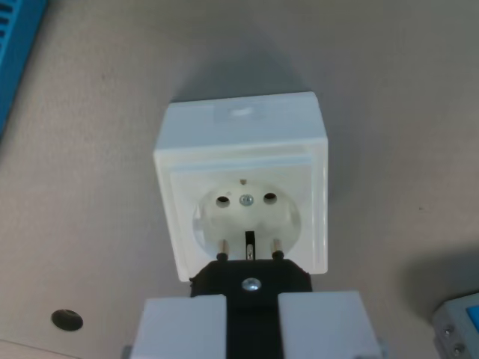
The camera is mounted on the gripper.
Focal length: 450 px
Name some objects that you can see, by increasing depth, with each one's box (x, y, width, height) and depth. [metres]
- white power socket: [154, 92, 174, 189]; 0.156 m
- blue plastic container: [0, 0, 48, 133]; 0.156 m
- gray box with blue panel: [433, 293, 46, 66]; 0.237 m

